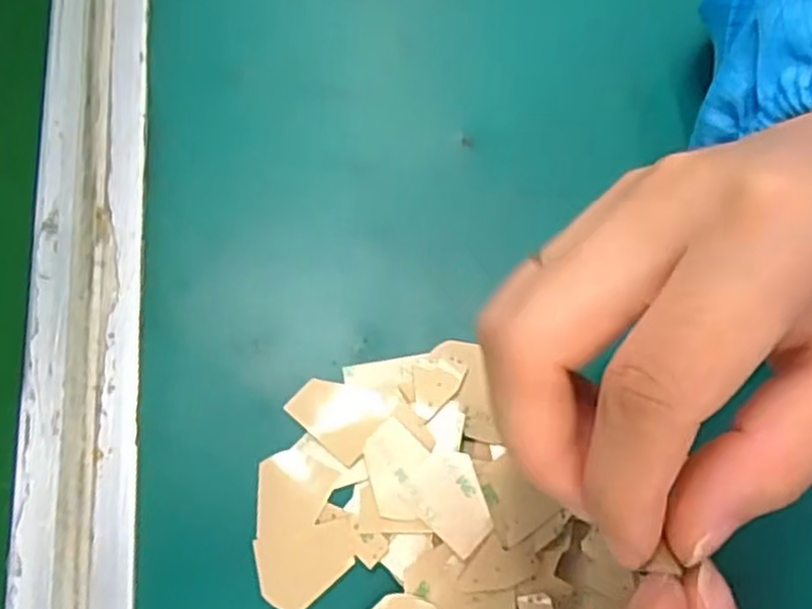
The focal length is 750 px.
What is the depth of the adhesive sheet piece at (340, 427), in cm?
24.1
